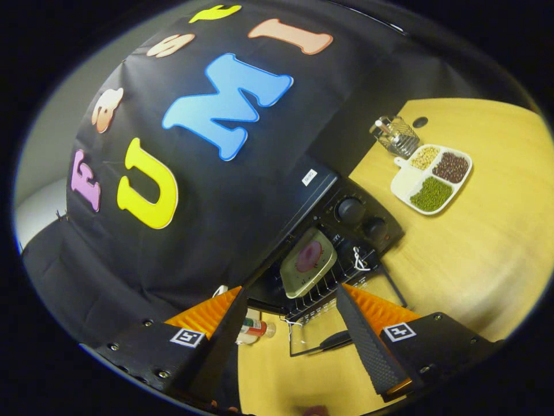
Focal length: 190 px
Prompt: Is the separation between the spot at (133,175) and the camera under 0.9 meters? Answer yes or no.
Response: Yes

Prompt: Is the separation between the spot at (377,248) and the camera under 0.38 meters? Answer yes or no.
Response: Yes

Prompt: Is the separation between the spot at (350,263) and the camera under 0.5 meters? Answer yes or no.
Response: Yes

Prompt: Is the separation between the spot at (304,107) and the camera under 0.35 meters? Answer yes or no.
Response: No

